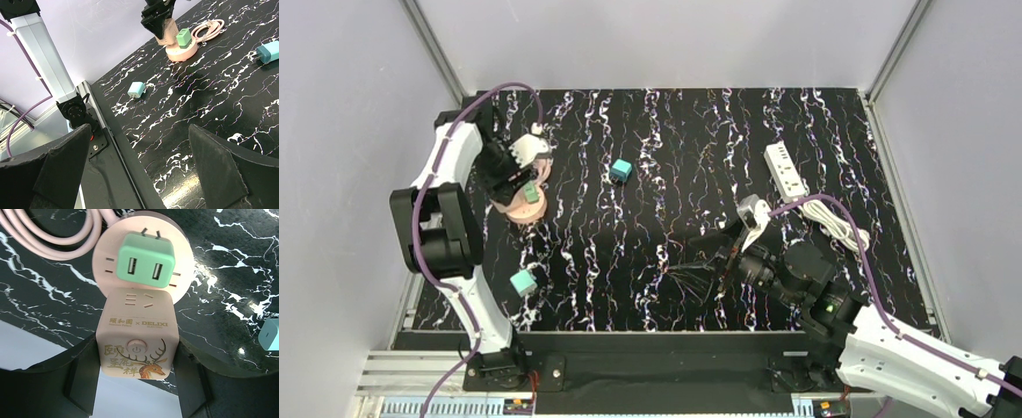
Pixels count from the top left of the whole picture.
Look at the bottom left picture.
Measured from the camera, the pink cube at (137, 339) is 111 millimeters away.
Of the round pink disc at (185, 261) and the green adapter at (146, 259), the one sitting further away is the round pink disc.
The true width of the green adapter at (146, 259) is 40 millimeters.
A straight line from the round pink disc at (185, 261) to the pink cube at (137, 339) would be 90 millimeters long.
